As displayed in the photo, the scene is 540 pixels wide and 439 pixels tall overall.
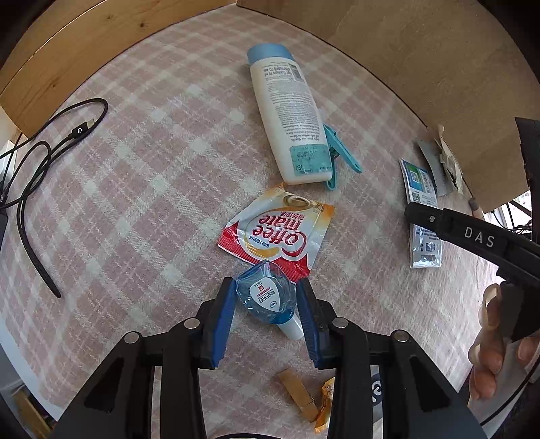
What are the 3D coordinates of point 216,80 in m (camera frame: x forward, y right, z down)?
(0.163, -0.049, -0.141)

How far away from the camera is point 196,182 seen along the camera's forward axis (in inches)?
5.61

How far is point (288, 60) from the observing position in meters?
0.154

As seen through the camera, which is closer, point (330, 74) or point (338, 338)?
point (338, 338)

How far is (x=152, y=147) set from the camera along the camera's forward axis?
0.453ft

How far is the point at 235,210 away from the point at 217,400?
0.474 ft

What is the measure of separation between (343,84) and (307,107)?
0.337ft

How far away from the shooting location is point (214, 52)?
6.64 inches

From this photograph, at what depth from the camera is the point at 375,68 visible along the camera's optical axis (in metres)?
0.223

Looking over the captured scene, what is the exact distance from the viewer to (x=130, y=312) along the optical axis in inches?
4.56

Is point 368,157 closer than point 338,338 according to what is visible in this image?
No

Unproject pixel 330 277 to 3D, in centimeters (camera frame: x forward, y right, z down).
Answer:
(15.4, 4.9, 3.9)

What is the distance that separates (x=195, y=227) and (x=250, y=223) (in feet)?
0.124

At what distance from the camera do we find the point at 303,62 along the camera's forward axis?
0.189 m

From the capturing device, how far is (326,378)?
5.14 inches

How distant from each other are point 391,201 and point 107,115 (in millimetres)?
292

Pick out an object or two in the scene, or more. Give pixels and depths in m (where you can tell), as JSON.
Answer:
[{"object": "black cable", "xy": [49, 151]}, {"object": "wooden peg", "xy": [299, 395], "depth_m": 0.116}, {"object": "small blue eye-drop bottle", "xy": [266, 297], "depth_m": 0.116}, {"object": "Coffee mate sachet", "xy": [279, 232], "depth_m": 0.139}, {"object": "white lotion bottle", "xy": [290, 114], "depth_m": 0.146}, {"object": "orange wrapper", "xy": [325, 408]}]

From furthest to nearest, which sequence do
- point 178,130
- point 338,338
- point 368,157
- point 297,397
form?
point 368,157 > point 178,130 > point 297,397 > point 338,338
